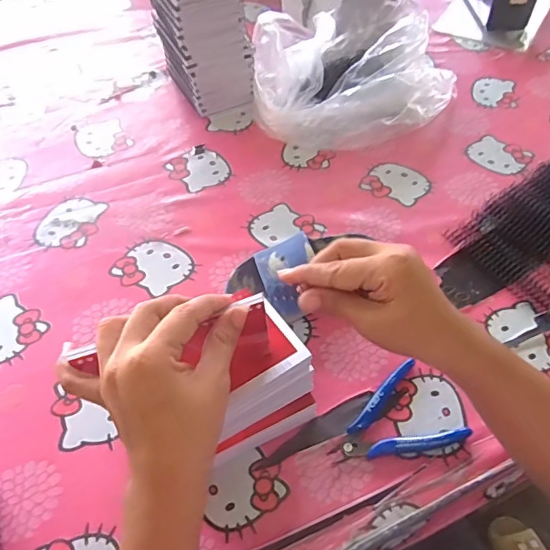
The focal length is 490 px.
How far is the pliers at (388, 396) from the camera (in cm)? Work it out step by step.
Edges: (342, 449), (472, 430)
True span across the line of sight: about 11.7 cm
Apparent span = sqrt((472 - 342)^2 + (449 - 430)^2) = 131 px
Depth = focal length * true span / apparent span = 490 * 11.7 / 131 = 43.8 cm
